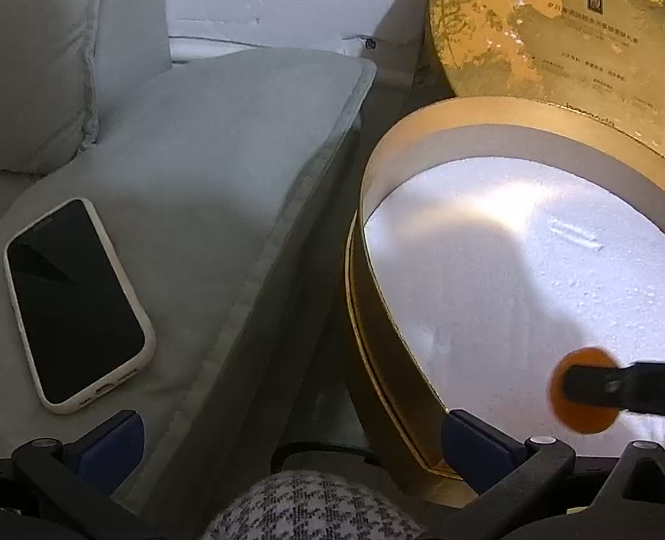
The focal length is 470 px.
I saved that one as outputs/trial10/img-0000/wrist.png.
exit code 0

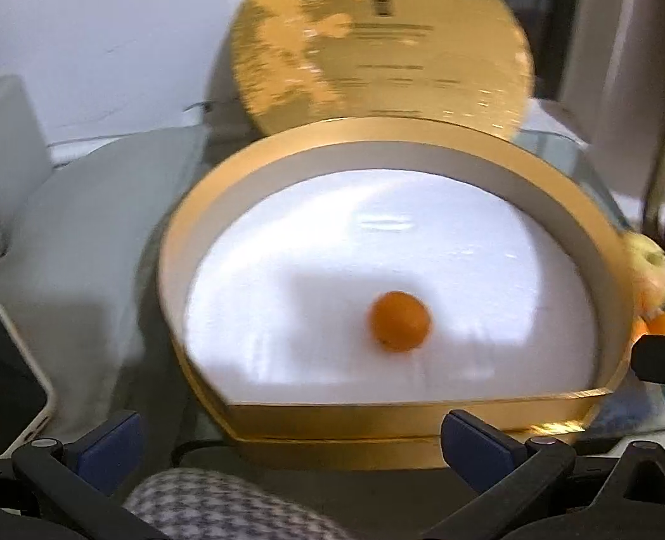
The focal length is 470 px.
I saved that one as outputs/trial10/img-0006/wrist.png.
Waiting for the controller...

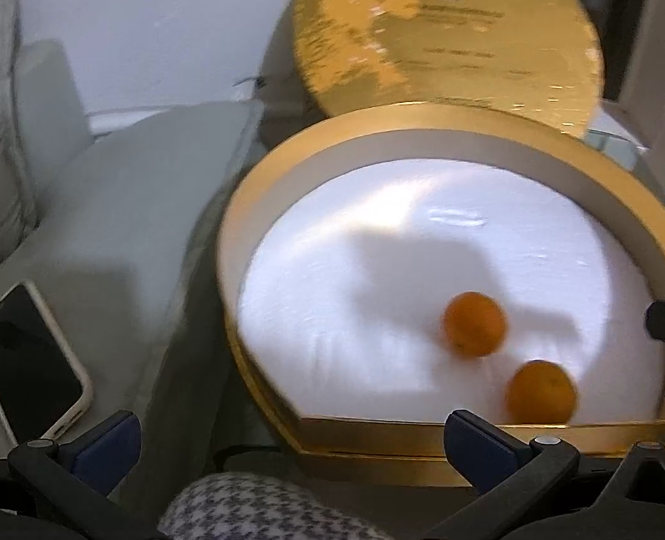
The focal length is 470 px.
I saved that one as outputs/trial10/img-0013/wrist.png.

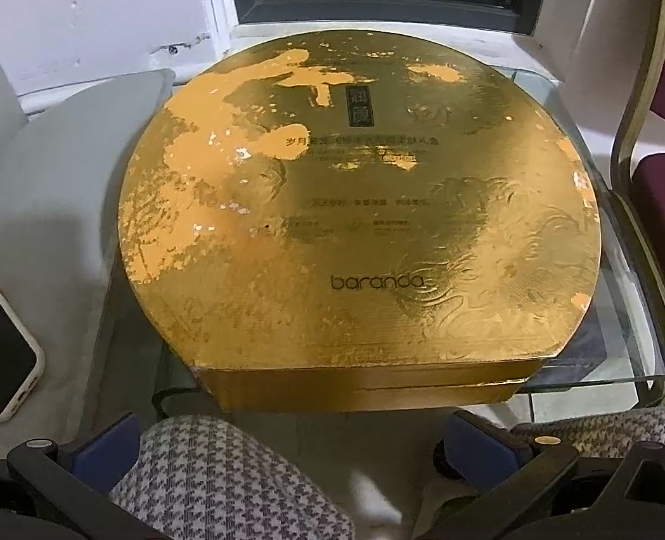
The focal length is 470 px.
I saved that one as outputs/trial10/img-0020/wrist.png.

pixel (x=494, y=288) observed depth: 28.8 centimeters
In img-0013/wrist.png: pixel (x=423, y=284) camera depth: 36.1 centimeters
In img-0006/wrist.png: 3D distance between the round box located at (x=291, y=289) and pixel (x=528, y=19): 58.6 centimeters
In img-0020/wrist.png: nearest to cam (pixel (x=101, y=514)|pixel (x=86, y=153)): Pixel (x=101, y=514)
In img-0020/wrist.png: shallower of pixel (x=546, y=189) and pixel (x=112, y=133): Pixel (x=546, y=189)
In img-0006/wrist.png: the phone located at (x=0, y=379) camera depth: 32.3 centimeters
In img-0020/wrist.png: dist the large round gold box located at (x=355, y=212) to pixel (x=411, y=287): 6.4 centimeters
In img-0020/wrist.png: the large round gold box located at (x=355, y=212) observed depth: 31.3 centimeters
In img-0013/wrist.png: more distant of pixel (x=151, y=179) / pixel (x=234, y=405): Pixel (x=151, y=179)
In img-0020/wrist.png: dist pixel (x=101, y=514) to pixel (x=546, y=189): 34.7 centimeters
